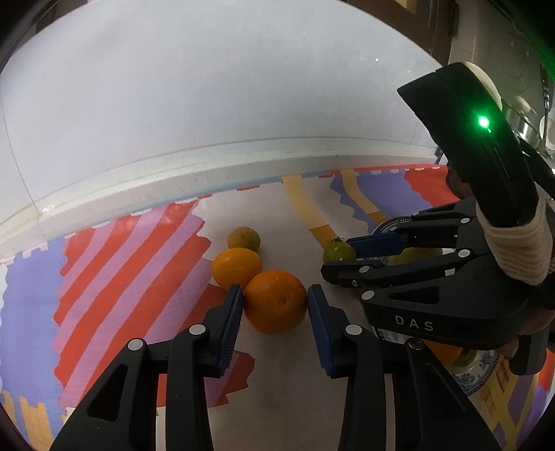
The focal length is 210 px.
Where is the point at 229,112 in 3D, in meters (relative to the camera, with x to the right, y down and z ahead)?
(-0.044, -0.120, 0.180)

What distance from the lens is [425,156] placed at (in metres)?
0.347

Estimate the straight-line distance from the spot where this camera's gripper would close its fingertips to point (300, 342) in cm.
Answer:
4.5

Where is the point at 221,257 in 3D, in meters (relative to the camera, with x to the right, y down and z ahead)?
(-0.038, 0.015, 0.149)

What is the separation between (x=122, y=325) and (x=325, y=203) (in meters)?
0.241

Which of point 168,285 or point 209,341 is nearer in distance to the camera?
point 209,341

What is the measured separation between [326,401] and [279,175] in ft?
0.739

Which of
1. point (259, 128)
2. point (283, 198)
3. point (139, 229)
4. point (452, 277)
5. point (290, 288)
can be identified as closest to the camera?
point (452, 277)

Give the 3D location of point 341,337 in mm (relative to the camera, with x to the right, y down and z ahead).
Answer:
(26, 40, 75)

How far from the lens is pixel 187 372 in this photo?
5.4 cm

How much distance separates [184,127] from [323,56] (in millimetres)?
162

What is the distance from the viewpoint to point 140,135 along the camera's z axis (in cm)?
15.5

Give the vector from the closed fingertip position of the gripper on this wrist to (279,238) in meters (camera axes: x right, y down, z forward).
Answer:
(0.005, -0.032, 0.072)

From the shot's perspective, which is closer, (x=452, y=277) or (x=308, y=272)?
(x=452, y=277)

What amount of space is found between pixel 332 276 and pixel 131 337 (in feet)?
0.532

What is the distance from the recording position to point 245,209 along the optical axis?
218 mm

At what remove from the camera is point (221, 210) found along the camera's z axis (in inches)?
8.37

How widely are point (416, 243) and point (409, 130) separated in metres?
0.275

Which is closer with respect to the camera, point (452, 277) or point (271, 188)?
point (452, 277)

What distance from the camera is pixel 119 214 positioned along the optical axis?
7.19 inches

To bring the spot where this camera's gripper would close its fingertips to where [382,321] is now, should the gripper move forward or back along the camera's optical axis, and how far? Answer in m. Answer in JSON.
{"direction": "back", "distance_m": 0.043}

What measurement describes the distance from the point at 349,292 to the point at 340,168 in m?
0.176

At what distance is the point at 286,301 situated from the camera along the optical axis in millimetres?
116

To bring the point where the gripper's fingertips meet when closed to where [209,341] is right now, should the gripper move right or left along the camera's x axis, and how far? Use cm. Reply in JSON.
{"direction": "left", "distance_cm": 2.6}

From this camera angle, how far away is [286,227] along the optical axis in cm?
21.2

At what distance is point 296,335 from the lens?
140 millimetres

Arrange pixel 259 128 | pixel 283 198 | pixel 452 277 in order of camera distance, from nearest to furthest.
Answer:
pixel 452 277 < pixel 259 128 < pixel 283 198
